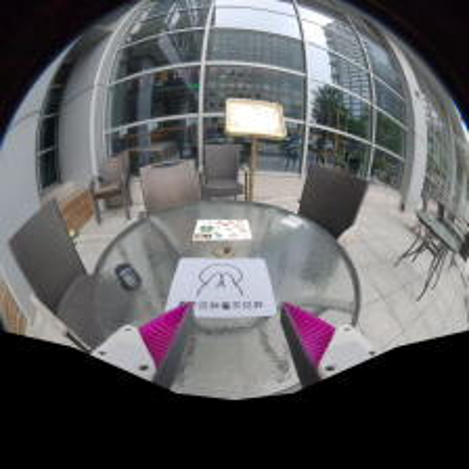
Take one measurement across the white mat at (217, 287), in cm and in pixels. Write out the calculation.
Real size ≈ 26.9 cm
Edge pixels: (170, 287), (271, 287)
Size in pixels = 271 - 170 = 101 px
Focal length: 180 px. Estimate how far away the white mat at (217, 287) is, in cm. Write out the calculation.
Depth = focal length × real size / size in pixels = 180 × 26.9 / 101 = 47.9 cm
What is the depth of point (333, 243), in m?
0.650
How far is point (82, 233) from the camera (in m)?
2.051
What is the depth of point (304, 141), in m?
2.689
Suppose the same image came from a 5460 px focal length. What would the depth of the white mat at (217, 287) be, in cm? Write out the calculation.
Depth = focal length × real size / size in pixels = 5460 × 26.9 / 101 = 1454.2 cm
